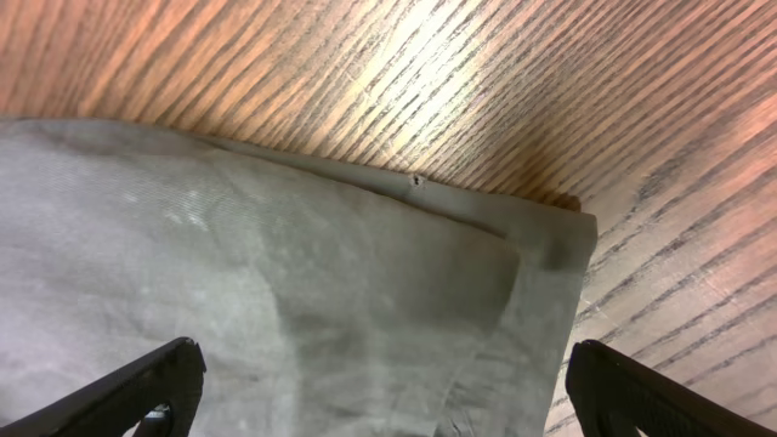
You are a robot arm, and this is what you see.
measured fingertip distance to the grey cloth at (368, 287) - 5.3 cm.
